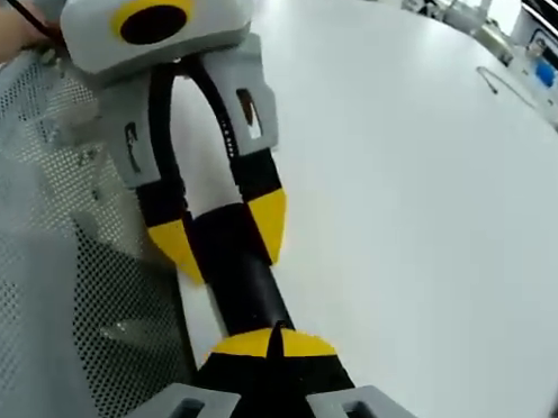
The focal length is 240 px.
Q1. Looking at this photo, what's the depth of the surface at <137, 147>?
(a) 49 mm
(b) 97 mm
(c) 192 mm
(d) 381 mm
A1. (b)

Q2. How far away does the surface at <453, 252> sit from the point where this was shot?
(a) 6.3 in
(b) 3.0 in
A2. (a)

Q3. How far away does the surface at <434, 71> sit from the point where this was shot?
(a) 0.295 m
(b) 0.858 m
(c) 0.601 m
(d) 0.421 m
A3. (a)

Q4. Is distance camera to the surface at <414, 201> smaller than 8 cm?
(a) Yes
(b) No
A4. (b)

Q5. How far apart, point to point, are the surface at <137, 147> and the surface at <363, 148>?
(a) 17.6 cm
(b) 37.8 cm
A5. (a)

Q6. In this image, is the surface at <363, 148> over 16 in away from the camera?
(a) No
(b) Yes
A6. (a)

